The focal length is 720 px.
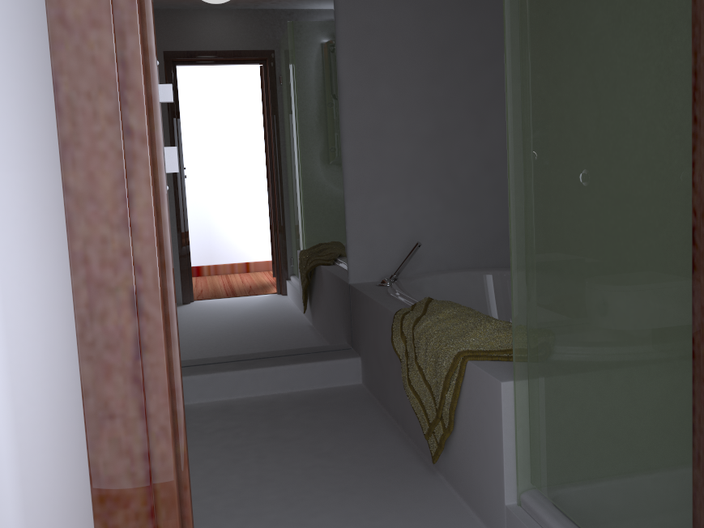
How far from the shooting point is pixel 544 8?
1.57 metres

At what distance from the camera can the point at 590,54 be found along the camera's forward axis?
4.61ft

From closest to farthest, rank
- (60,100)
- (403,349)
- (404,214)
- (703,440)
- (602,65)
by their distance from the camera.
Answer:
(60,100)
(703,440)
(602,65)
(403,349)
(404,214)

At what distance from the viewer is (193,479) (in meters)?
2.43

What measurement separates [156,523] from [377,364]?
2.38m

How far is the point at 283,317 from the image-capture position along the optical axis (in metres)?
3.46

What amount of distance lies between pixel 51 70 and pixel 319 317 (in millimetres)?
2833

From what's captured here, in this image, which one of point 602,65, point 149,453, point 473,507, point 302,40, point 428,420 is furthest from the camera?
point 302,40

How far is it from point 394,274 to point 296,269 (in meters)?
0.47

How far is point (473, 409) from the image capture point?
6.64 ft

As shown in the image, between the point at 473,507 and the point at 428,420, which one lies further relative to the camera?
the point at 428,420

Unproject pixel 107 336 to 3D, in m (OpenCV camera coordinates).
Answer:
(-0.23, 0.07, 0.69)

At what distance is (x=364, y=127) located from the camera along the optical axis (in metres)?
3.46

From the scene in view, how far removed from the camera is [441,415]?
2231 mm

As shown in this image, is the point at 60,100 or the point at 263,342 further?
the point at 263,342

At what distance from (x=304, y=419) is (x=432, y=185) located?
52.7 inches

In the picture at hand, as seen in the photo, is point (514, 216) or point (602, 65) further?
point (514, 216)

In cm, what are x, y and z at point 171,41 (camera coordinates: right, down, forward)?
(-81, -100, 320)

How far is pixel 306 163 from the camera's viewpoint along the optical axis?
3.40 meters

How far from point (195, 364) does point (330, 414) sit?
767 mm

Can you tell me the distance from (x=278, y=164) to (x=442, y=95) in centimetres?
89

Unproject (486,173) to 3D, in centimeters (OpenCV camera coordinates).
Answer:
(68, -46, 363)

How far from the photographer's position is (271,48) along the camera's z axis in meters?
3.30
